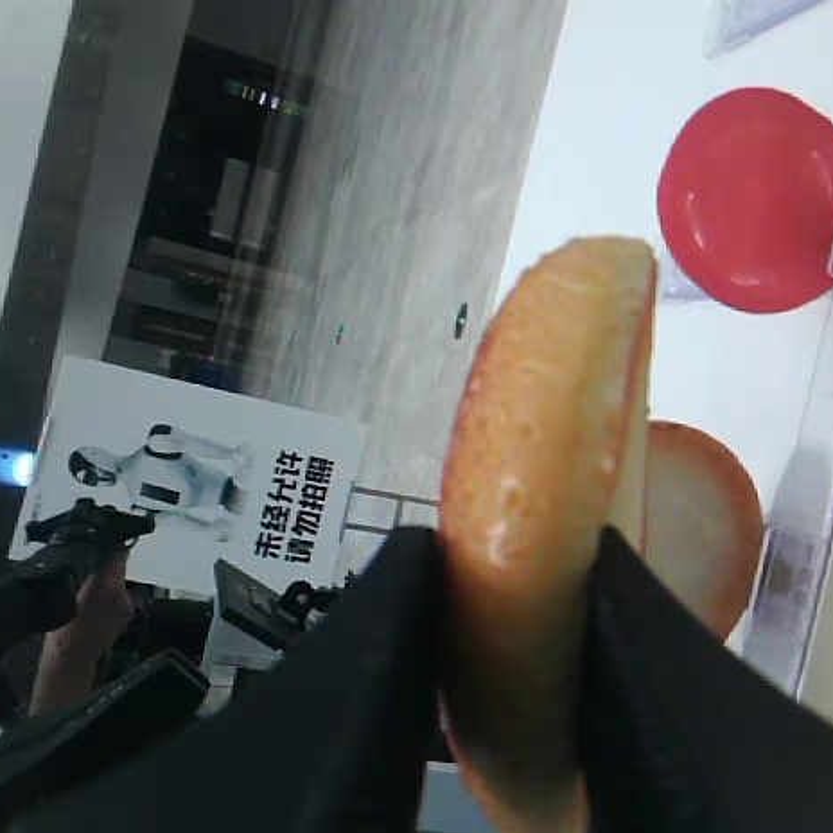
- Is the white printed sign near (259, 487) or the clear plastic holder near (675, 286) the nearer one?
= clear plastic holder
